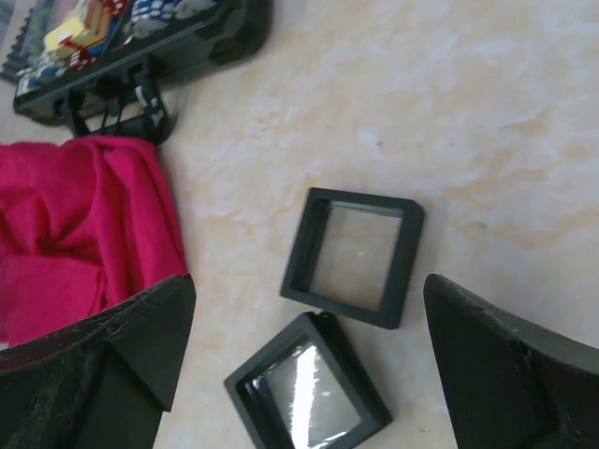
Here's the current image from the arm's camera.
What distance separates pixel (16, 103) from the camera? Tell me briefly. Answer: Looking through the camera, pixel (16, 103) is about 47 centimetres away.
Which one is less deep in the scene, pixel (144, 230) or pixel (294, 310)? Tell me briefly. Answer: Checking pixel (144, 230) against pixel (294, 310), the one with less depth is pixel (294, 310).
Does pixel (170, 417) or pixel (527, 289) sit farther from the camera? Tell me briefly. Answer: Seen from the camera, of pixel (170, 417) and pixel (527, 289) the further one is pixel (170, 417).
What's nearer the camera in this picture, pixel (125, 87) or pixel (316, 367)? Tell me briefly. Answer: Of pixel (125, 87) and pixel (316, 367), nearest the camera position is pixel (316, 367).
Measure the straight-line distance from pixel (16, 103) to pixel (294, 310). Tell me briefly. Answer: The Euclidean distance from pixel (16, 103) to pixel (294, 310) measures 43 centimetres.
